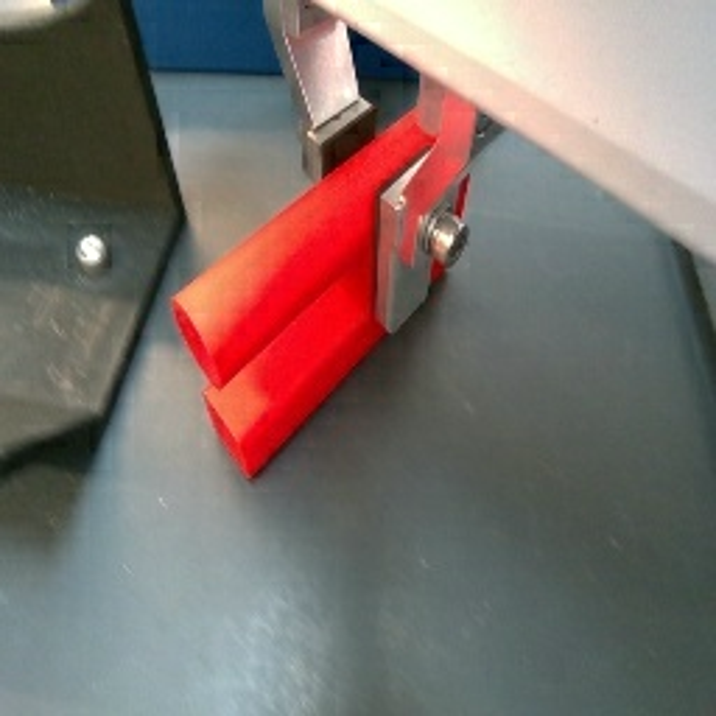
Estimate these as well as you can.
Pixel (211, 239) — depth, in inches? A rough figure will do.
7 inches or so.

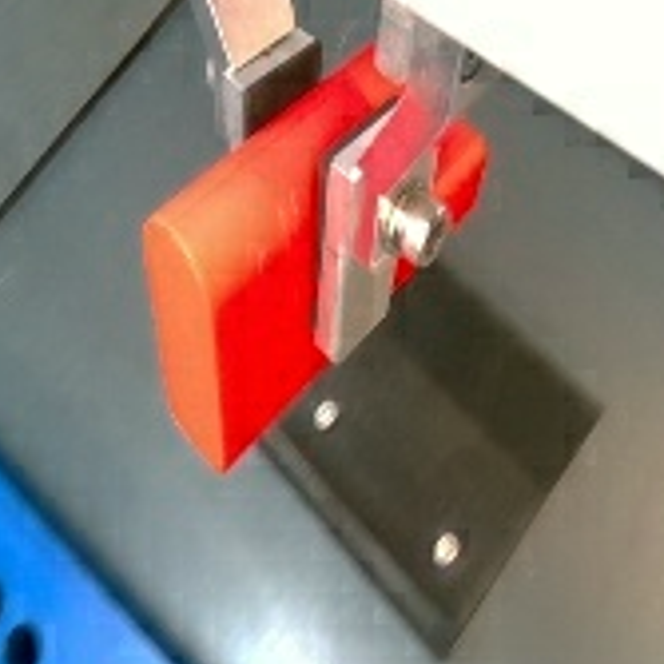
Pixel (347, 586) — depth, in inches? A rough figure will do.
12 inches or so.

